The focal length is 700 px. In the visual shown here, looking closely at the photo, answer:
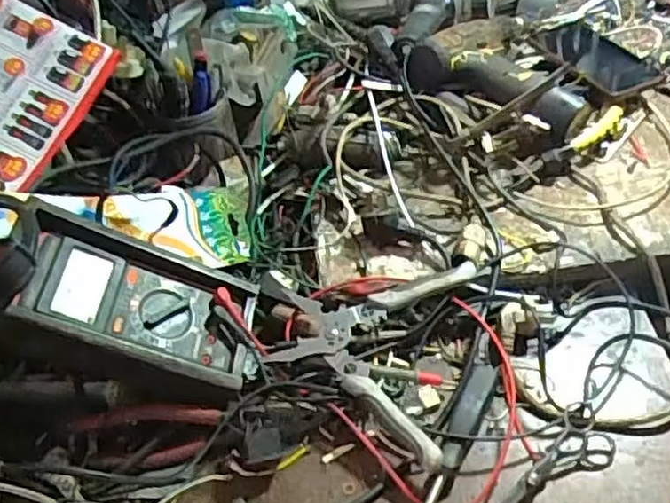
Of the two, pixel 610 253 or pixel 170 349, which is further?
pixel 610 253

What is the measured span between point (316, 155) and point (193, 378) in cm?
27.7

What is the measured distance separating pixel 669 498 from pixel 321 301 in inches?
11.86

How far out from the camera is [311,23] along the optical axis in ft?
2.919

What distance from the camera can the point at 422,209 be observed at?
69.0 centimetres

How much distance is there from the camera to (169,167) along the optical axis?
725 millimetres

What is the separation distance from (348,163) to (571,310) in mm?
258

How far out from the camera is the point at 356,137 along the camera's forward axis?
0.713 m

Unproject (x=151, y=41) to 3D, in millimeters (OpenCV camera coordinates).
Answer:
(-222, -255, 843)

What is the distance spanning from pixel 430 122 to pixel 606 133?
0.570 ft

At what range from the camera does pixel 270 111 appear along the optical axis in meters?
0.775

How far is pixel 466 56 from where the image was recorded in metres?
0.735

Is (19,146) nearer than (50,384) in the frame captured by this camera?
No

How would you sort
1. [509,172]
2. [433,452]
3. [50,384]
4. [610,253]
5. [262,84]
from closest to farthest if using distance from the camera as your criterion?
[433,452] < [50,384] < [610,253] < [509,172] < [262,84]

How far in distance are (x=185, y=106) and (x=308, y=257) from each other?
0.662ft

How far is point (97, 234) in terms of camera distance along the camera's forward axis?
556 mm

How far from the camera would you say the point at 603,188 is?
683 millimetres

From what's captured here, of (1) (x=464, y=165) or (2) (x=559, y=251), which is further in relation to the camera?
(1) (x=464, y=165)

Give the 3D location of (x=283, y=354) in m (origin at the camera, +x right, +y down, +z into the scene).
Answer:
(-0.042, 0.084, 0.574)

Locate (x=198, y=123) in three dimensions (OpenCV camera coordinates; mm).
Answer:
(-142, -133, 724)

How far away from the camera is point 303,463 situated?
0.534 meters

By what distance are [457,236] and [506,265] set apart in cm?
5.4

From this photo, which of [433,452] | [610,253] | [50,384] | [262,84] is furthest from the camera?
[262,84]
